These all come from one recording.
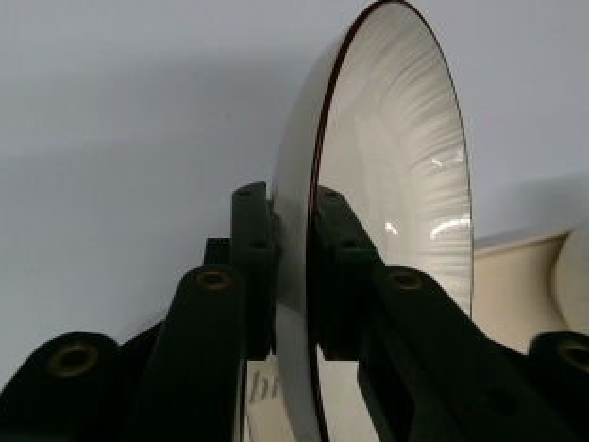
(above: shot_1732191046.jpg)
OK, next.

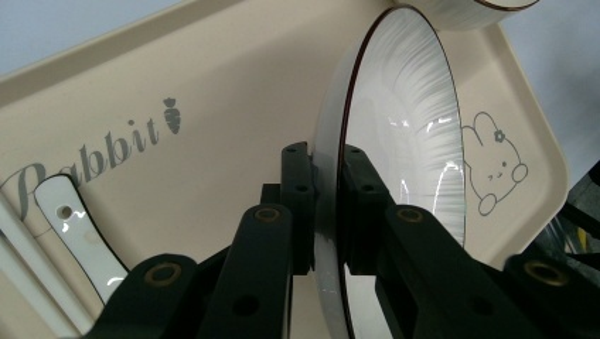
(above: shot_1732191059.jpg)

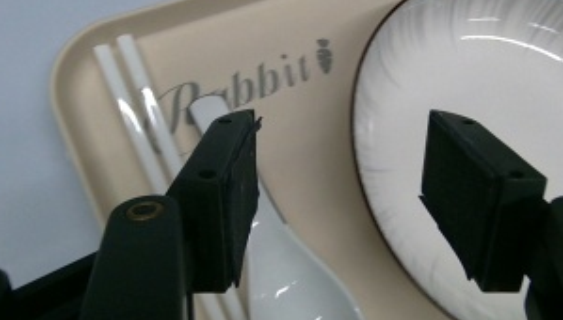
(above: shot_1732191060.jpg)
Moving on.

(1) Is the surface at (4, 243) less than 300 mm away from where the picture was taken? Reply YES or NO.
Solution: YES
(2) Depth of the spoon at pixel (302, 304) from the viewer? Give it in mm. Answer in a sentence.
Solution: The distance from the camera to the spoon at pixel (302, 304) is 180 mm.
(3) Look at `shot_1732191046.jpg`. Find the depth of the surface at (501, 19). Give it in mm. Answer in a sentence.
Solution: The camera's distance to the surface at (501, 19) comes out to 338 mm.
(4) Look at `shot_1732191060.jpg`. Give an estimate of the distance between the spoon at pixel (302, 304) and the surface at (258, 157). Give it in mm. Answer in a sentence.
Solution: The distance separating the spoon at pixel (302, 304) and the surface at (258, 157) is roughly 67 mm.
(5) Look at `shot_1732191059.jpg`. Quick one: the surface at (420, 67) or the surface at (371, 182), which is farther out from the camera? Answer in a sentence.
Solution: Out of the surface at (371, 182) and the surface at (420, 67), the one further from the camera is the surface at (420, 67).
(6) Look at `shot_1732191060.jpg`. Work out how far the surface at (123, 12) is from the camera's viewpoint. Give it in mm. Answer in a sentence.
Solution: The camera sees the surface at (123, 12) at a depth of 202 mm.
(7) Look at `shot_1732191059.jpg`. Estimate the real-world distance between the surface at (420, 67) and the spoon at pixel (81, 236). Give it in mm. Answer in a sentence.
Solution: The surface at (420, 67) and the spoon at pixel (81, 236) sit about 206 mm from each other.
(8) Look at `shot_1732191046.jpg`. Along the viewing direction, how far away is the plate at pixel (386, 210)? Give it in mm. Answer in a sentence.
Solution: Measured from the camera, the plate at pixel (386, 210) is 197 mm away.
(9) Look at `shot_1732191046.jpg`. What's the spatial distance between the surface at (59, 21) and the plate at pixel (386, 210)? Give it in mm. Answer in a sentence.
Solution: The segment joining the surface at (59, 21) and the plate at pixel (386, 210) has a length of 216 mm.
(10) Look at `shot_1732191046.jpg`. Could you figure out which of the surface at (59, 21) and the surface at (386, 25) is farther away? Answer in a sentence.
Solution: Of the surface at (59, 21) and the surface at (386, 25), the one farther from the camera is the surface at (59, 21).
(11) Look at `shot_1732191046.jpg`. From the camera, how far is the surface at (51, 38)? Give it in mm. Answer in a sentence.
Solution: Relative to the camera, the surface at (51, 38) sits at a depth of 226 mm.
